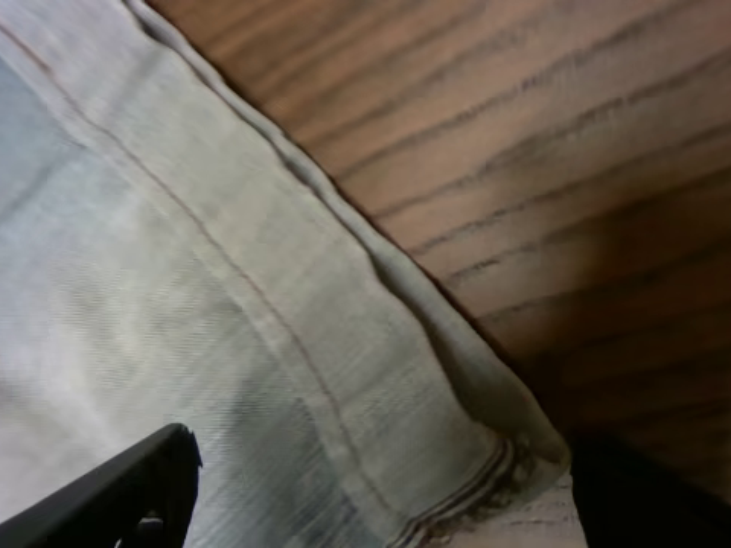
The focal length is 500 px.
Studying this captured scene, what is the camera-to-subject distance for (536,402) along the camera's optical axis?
0.328 feet

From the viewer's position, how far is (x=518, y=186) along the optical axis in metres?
0.095

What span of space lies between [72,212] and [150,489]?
9.2cm

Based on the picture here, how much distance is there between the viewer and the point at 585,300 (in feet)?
0.308

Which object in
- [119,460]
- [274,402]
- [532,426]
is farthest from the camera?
[274,402]

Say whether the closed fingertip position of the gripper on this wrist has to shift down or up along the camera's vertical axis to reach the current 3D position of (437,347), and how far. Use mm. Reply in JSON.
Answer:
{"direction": "up", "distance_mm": 19}

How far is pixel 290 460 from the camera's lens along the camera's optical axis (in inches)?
4.79

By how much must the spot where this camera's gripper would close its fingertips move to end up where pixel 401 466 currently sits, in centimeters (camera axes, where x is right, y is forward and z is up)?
(0.5, 1.3, -0.8)

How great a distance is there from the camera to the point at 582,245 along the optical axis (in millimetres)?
93

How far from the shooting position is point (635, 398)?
0.306 feet

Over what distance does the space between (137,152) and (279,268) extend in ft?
0.163

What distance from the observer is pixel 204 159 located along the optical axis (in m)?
0.121

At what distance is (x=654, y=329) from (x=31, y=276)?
0.164 metres

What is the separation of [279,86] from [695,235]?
9.0 cm

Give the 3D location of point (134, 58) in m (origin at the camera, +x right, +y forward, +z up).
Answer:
(-0.057, 0.124, 0.054)

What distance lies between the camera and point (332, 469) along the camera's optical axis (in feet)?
0.381

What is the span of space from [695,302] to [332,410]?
7.7 centimetres

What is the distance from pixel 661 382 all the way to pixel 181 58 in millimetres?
127

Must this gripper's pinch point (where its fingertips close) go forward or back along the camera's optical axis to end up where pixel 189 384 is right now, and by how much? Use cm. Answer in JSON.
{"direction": "forward", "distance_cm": 3.6}

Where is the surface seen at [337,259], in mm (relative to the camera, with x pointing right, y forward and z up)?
(-6, 110, 3)

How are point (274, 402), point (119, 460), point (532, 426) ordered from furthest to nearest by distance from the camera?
1. point (274, 402)
2. point (532, 426)
3. point (119, 460)

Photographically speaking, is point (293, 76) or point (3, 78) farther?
point (3, 78)

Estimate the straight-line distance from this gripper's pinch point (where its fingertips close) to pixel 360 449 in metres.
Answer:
0.018

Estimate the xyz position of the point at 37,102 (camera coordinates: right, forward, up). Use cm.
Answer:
(-8.9, 13.7, 4.7)

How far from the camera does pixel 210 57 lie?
117 millimetres

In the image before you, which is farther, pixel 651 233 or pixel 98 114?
pixel 98 114

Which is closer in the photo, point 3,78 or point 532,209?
point 532,209
